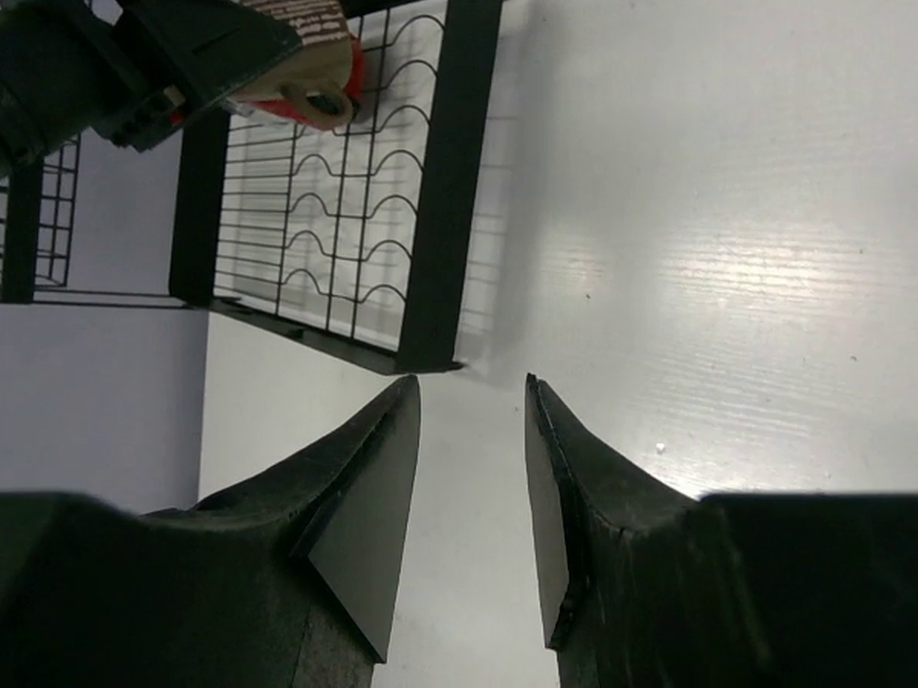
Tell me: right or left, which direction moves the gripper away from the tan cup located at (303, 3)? right
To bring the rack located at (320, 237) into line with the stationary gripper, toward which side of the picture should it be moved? right
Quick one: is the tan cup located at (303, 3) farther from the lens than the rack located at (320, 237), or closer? closer
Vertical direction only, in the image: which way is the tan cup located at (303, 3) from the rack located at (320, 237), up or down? up
